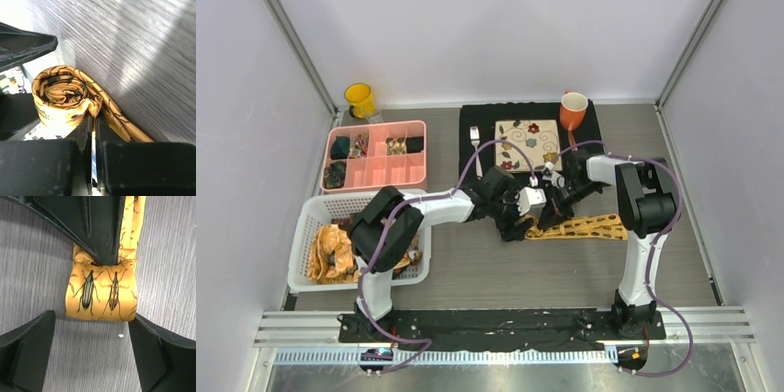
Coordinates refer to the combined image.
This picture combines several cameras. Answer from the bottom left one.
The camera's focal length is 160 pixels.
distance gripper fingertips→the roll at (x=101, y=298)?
roughly 3.2 cm
